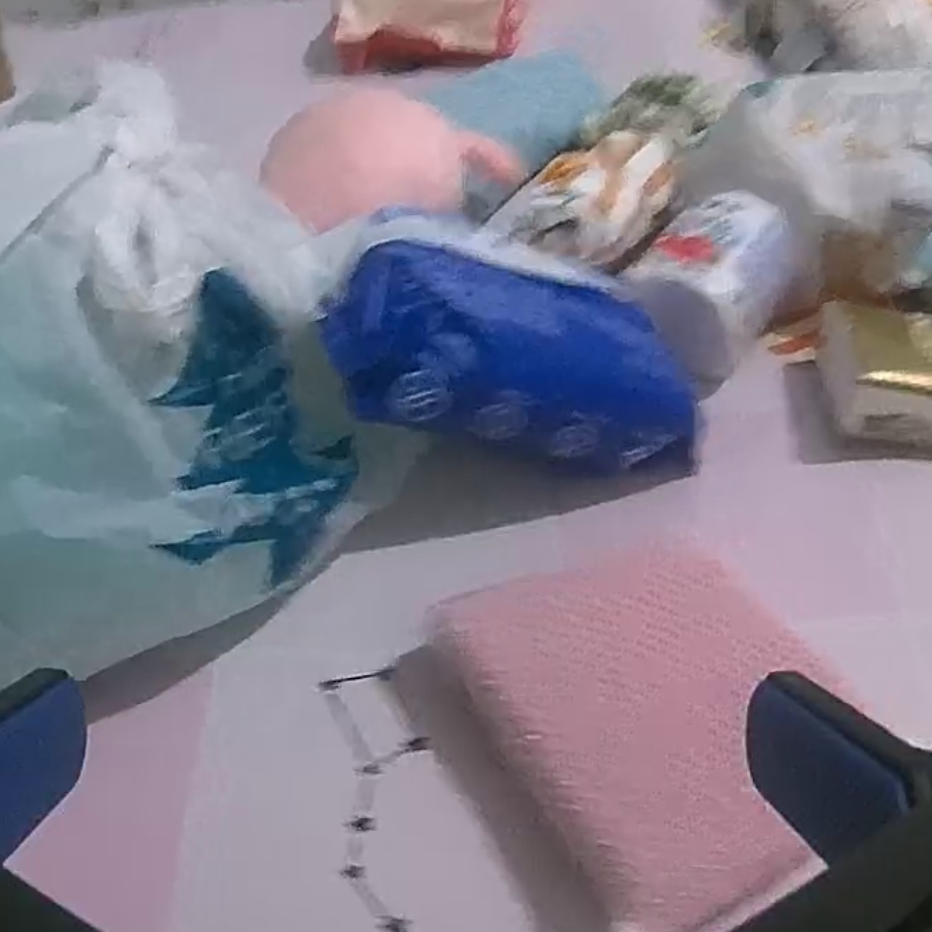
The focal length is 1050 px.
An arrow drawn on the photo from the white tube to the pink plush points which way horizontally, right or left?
Left.
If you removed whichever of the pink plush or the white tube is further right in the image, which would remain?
The pink plush.
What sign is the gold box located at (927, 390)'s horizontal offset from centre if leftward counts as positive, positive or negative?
Negative.
